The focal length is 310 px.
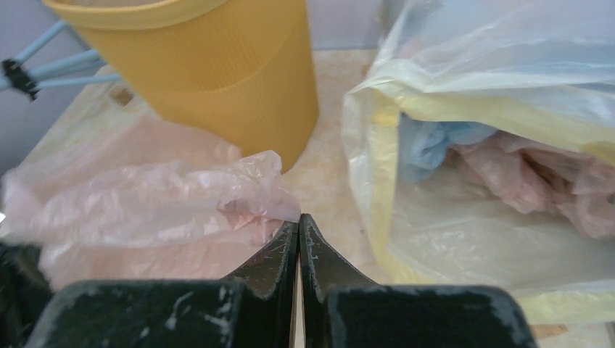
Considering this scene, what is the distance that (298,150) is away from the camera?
1.658 ft

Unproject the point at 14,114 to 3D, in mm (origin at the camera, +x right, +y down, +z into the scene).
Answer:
(-639, -134, 675)

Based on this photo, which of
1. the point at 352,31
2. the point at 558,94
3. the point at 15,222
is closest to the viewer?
the point at 558,94

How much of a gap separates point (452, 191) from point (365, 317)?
0.431 metres

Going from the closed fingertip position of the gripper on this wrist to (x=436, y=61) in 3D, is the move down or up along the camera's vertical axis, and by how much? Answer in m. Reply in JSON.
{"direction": "up", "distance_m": 0.115}

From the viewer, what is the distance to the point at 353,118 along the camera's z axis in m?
0.292

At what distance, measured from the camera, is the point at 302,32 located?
408mm

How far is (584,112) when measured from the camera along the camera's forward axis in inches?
7.54

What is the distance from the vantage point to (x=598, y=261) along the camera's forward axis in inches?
12.14

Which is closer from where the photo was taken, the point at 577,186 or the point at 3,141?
the point at 577,186

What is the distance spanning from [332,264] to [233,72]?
28.6cm

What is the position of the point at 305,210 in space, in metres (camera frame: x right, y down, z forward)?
(-0.003, 0.051, 0.464)

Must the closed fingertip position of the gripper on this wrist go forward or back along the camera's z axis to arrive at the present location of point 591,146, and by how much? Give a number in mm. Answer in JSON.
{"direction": "forward", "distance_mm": 46}

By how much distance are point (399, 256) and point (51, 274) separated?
14.97 inches

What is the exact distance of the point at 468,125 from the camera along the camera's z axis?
0.921ft

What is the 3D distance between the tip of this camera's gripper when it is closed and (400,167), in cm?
19.9

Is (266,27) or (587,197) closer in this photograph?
(587,197)

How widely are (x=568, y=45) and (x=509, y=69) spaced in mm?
42

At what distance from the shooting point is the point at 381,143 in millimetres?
300

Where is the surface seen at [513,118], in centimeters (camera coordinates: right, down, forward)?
(14.9, -4.2, 22.5)

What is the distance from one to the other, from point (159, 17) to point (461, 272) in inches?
15.59

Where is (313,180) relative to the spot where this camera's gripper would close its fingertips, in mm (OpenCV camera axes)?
(13, -13, 340)

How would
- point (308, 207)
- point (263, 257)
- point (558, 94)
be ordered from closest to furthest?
point (263, 257)
point (558, 94)
point (308, 207)

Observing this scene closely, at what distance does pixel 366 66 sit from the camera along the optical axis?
0.609m

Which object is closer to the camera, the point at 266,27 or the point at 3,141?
the point at 266,27

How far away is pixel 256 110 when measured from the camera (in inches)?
14.95

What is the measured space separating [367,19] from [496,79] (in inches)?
18.79
